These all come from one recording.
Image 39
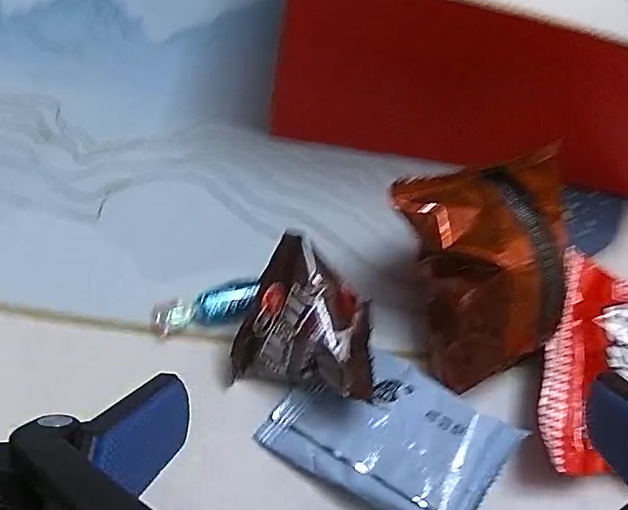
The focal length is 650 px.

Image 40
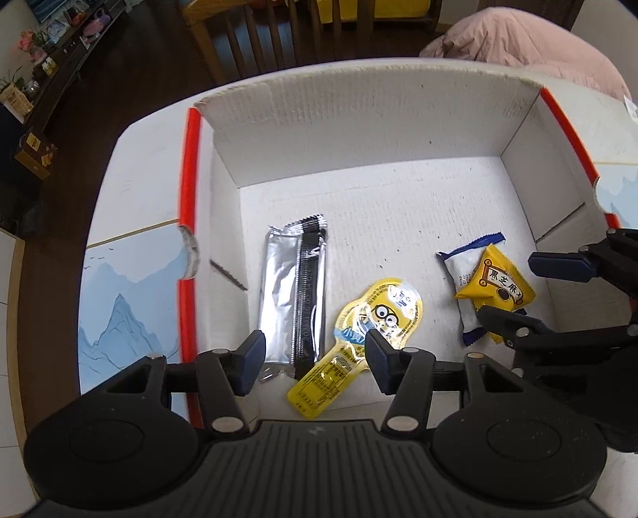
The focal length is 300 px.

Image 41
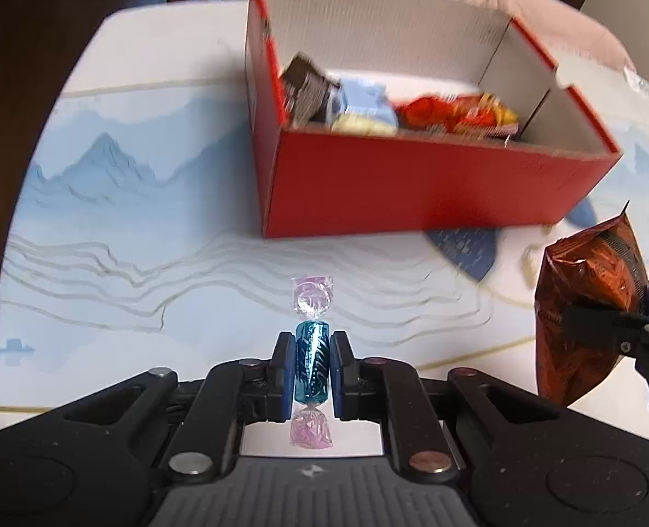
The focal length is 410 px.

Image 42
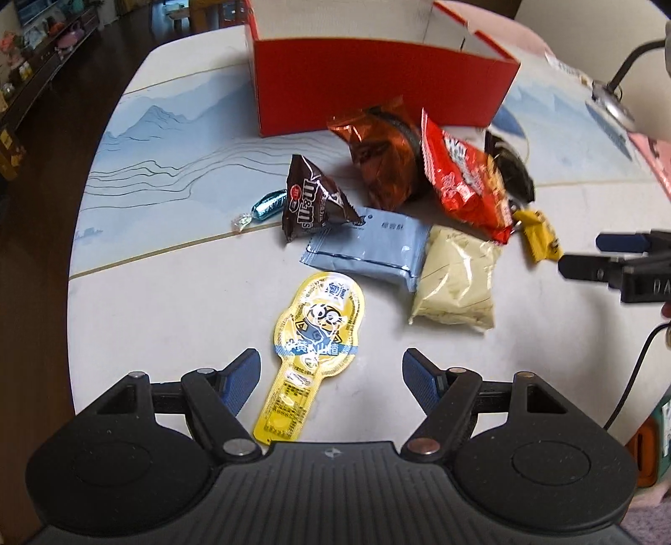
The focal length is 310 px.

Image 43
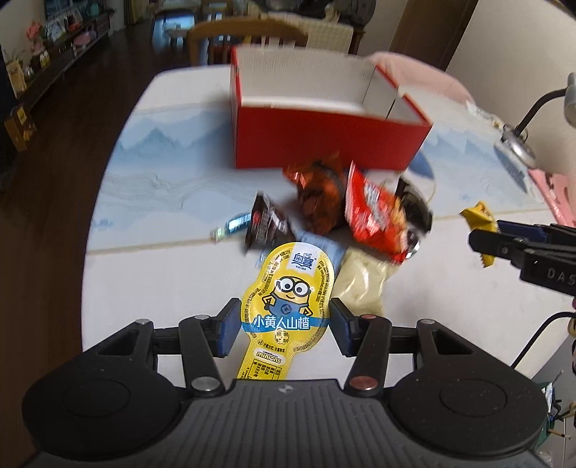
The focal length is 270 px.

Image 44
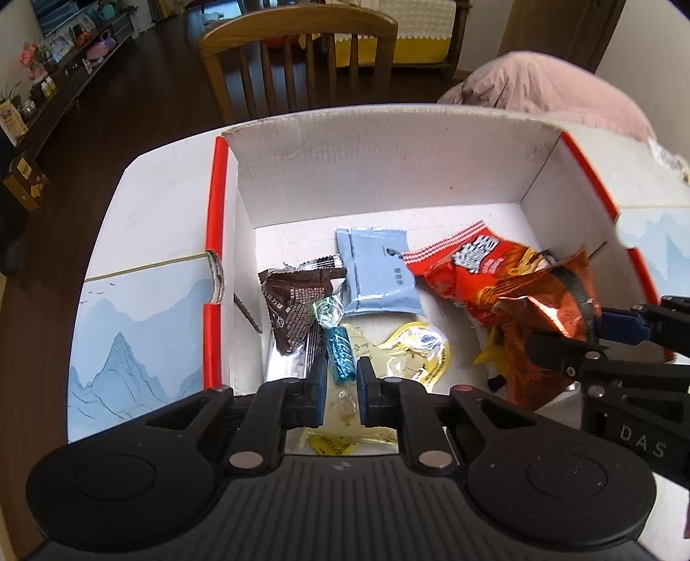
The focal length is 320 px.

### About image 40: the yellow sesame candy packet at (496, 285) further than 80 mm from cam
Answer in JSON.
{"estimate": true}

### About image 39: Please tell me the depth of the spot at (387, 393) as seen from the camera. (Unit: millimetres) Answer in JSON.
{"estimate_mm": 246}

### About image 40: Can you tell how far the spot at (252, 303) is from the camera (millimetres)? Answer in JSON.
{"estimate_mm": 233}

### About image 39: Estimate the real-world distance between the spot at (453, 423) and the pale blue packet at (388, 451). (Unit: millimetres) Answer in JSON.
{"estimate_mm": 27}

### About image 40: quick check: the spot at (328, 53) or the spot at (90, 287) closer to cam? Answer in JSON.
{"estimate": "spot at (90, 287)"}

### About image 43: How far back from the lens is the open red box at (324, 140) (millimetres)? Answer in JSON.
{"estimate_mm": 333}

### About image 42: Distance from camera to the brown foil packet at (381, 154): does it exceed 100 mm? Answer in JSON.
{"estimate": true}

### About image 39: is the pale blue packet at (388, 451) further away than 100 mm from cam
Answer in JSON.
{"estimate": true}

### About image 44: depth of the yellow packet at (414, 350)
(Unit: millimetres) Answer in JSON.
{"estimate_mm": 224}

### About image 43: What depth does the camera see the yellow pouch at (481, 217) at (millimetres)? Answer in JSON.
{"estimate_mm": 179}

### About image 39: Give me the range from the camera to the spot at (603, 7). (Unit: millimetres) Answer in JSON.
{"estimate_mm": 424}

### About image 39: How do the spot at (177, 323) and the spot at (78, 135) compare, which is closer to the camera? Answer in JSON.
{"estimate": "spot at (177, 323)"}

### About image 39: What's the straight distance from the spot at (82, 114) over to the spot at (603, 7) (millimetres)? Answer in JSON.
{"estimate_mm": 368}

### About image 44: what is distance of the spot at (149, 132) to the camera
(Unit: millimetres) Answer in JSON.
{"estimate_mm": 1488}

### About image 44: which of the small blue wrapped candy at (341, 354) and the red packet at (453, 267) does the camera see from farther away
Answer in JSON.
{"estimate": "red packet"}

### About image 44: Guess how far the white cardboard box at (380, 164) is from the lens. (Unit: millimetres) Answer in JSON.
{"estimate_mm": 238}

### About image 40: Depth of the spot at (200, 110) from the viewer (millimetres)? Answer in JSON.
{"estimate_mm": 172}

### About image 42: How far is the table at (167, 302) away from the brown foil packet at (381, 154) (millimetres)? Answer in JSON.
{"estimate_mm": 195}

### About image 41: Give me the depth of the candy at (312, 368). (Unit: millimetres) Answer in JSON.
{"estimate_mm": 134}

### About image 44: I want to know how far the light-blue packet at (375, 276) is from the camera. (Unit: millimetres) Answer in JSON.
{"estimate_mm": 239}

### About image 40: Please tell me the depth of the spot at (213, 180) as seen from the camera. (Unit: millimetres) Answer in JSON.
{"estimate_mm": 192}

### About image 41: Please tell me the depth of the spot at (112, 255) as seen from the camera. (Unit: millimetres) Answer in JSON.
{"estimate_mm": 256}

